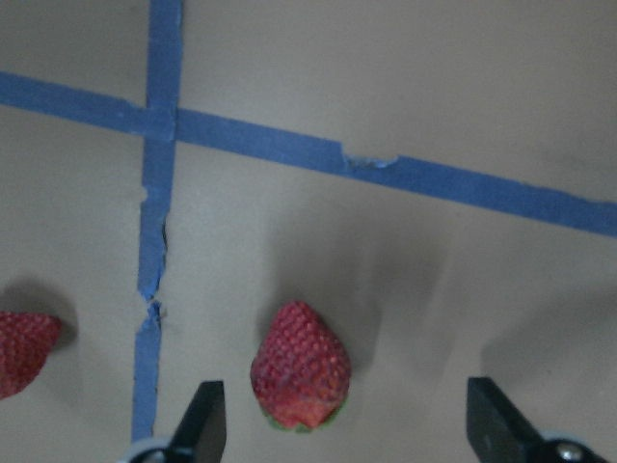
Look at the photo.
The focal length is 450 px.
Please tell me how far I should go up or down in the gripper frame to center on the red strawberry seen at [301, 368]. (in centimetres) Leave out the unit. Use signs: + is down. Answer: -2
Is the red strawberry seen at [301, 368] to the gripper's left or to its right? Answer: left
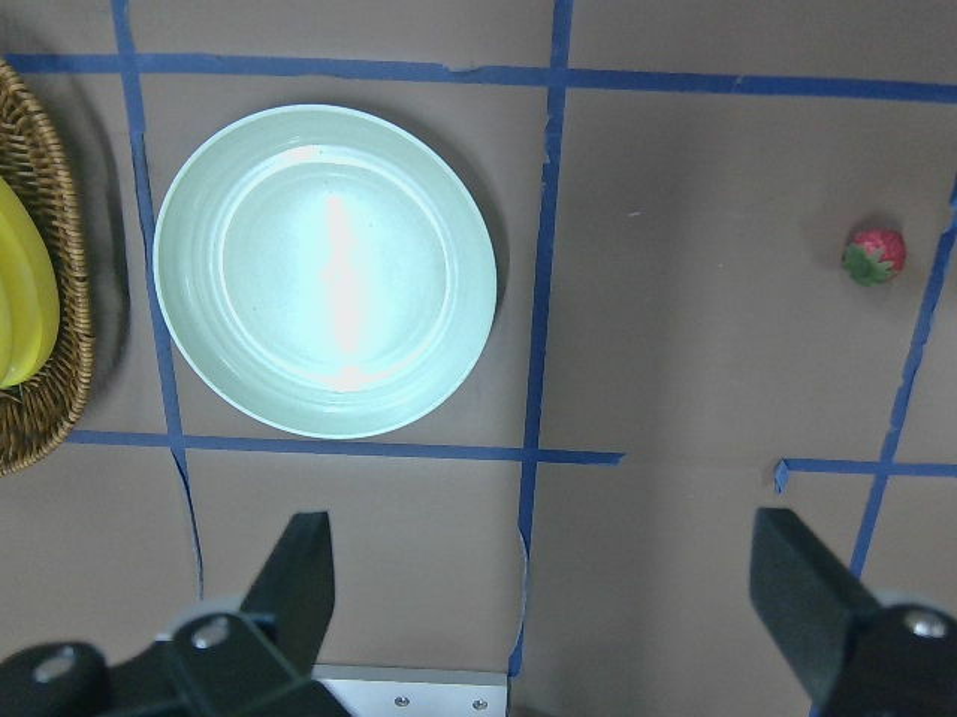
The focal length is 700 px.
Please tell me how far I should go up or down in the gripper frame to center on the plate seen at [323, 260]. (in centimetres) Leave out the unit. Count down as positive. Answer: -4
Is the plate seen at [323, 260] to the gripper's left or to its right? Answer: left
